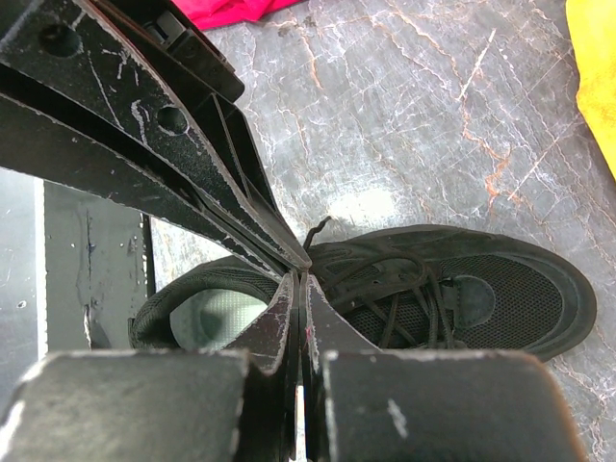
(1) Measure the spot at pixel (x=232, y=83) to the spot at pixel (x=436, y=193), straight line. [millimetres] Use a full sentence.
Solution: Measured point to point, the spot at pixel (x=232, y=83) and the spot at pixel (x=436, y=193) are 191 mm apart.
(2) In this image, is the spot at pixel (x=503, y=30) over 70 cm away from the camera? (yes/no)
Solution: No.
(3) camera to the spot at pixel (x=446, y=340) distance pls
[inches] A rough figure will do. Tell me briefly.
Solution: The depth of the spot at pixel (x=446, y=340) is 8 in.
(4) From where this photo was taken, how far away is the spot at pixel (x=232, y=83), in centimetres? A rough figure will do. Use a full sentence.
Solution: From the lens, the spot at pixel (x=232, y=83) is about 16 cm away.
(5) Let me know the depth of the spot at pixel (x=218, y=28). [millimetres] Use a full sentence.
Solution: The distance between the lens and the spot at pixel (x=218, y=28) is 376 mm.
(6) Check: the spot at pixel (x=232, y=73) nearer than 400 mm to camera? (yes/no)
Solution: Yes.
